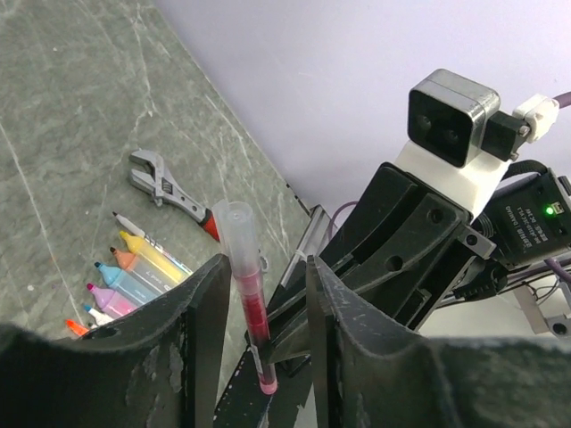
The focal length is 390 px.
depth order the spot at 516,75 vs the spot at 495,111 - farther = The spot at 516,75.
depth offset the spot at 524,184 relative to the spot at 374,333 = 17 centimetres.
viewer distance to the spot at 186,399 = 8 centimetres.
